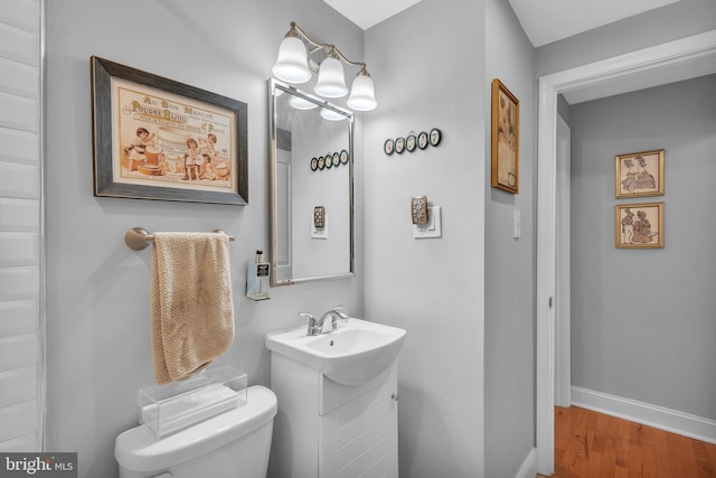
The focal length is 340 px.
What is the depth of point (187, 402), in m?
1.063
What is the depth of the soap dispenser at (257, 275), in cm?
130.0
